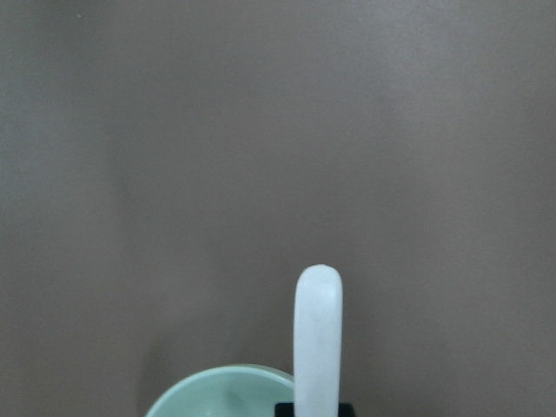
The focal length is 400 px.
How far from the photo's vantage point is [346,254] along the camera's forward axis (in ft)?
0.878

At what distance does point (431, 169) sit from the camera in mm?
263

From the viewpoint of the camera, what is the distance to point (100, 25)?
32.8cm

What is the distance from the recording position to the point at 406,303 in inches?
10.10

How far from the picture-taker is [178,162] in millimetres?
300

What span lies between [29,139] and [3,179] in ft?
0.132

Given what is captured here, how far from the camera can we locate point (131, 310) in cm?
29.7

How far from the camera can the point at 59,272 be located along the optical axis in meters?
0.313

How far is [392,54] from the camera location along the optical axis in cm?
27.5

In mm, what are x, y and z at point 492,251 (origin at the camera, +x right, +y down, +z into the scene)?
(133, 28, 251)

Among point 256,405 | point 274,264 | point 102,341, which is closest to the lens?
point 256,405

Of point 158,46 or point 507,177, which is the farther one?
point 158,46

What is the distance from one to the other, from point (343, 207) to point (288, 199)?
1.50 inches

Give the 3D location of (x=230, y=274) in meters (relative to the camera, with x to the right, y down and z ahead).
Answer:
(-0.034, 0.048, 0.283)

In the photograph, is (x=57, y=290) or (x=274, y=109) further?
(x=57, y=290)

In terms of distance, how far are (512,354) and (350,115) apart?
18.1cm

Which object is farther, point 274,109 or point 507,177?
point 274,109

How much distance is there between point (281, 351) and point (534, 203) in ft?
0.613

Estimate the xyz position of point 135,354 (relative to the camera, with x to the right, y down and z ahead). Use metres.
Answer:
(-0.105, 0.107, 0.293)

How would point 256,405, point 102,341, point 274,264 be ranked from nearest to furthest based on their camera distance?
point 256,405 < point 274,264 < point 102,341

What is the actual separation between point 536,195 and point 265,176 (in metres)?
0.174

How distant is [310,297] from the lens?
0.468 ft

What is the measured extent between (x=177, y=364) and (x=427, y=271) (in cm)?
18.3
